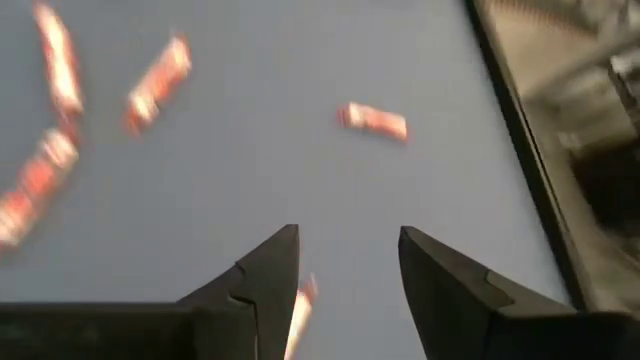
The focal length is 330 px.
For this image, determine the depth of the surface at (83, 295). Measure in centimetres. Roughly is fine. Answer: 18 cm
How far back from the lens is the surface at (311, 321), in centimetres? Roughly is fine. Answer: 23 cm
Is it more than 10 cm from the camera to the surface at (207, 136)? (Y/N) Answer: Y
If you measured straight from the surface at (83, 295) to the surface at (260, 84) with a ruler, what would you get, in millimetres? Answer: 190 mm
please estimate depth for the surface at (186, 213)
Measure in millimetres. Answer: 217 mm
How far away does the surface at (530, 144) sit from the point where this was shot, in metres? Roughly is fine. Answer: 0.39 m
